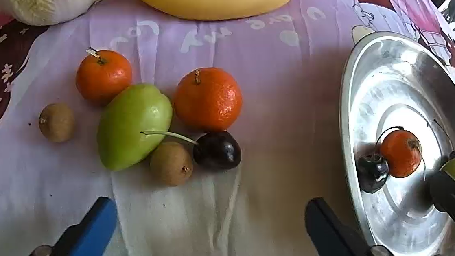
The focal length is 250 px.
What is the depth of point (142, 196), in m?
0.14
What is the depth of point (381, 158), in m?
0.15
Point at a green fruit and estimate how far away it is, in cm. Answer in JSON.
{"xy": [133, 125], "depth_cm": 12.7}
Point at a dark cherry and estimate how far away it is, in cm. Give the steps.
Position in the image: (217, 150)
Edges: (193, 152), (240, 149)
Size in the image = √((240 − 193)² + (152 − 149)²) = 47 px
Physical size ≈ 2.7 cm
Distance from the camera = focal length × physical size / size in the image = 250 × 2.7 / 47 = 14.4 cm
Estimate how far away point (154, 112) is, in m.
0.13
